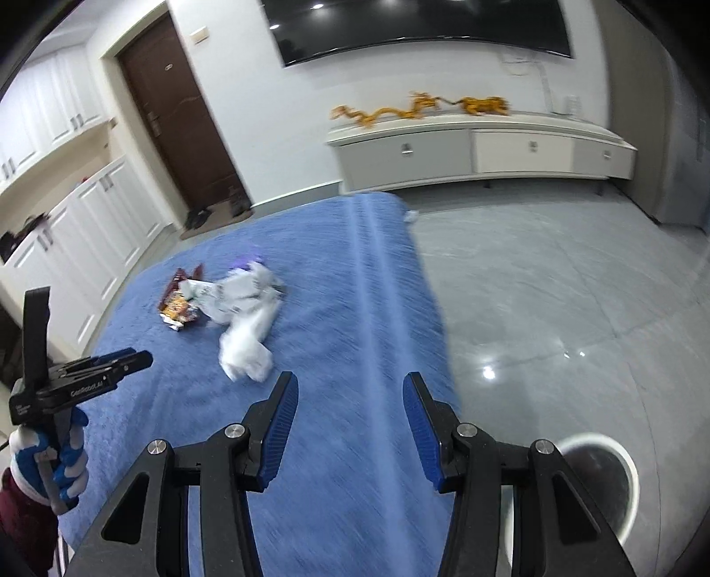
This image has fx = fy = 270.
1. Give the depth of the brown door at (177, 120) relative to the camera. I need it in inches. Number only.
57.4
2. Give the depth of the spot at pixel (483, 220) relative to the camera. I need it in inches. Number only.
41.5
3. Give the depth of the spot at pixel (200, 128) relative to the camera. I need it in inches. Number only.
61.0
4. Give the depth of the low TV cabinet at (479, 151) relative to the camera. I need it in inches. Number only.
38.6
5. Give the depth of the spot at pixel (225, 170) relative to the camera. I need it in inches. Number only.
72.8
6. Give the depth of the spot at pixel (348, 100) relative to the camera. I need it in inches. Number only.
42.1
